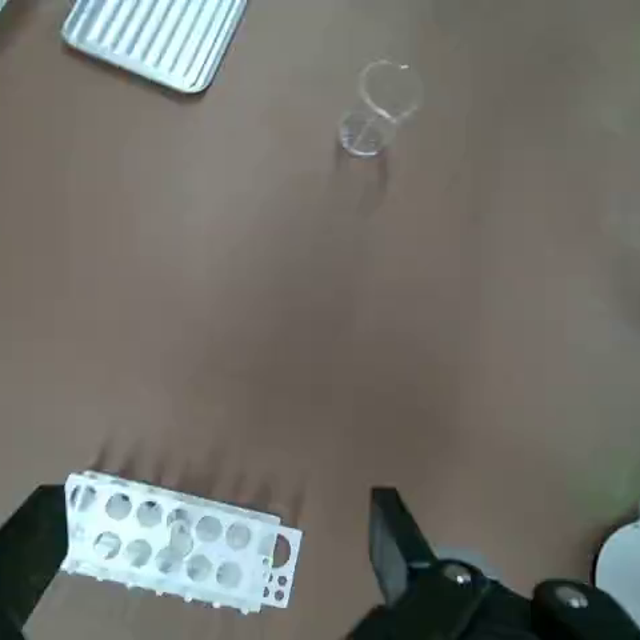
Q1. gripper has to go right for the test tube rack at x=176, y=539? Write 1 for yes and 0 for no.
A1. 0

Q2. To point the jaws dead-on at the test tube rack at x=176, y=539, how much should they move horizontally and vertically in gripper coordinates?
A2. 6.3 centimeters left, 18.1 centimeters down

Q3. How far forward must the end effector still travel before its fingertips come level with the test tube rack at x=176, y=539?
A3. ~29.3 centimeters

